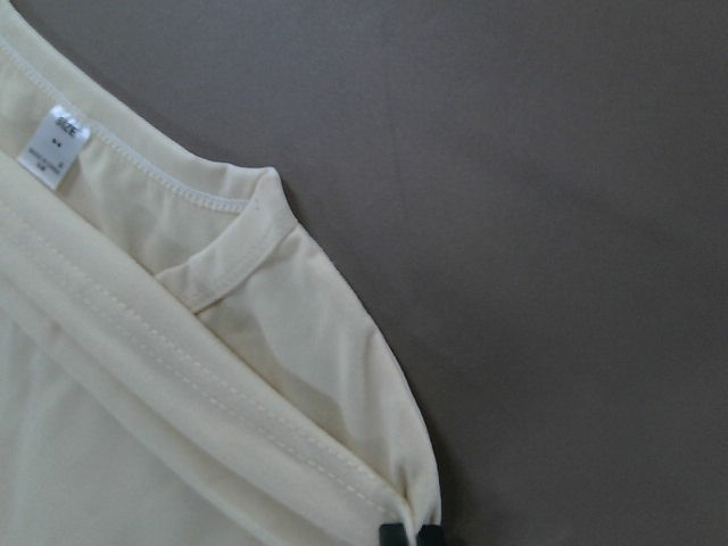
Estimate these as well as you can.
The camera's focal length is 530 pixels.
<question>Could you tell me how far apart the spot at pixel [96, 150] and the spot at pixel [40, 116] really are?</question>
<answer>approx. 2.9 cm</answer>
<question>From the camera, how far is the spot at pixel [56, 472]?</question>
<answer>approx. 18.7 cm</answer>
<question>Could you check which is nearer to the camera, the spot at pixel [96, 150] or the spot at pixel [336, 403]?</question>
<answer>the spot at pixel [336, 403]</answer>
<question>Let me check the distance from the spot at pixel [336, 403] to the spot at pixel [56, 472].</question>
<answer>approx. 10.7 cm</answer>
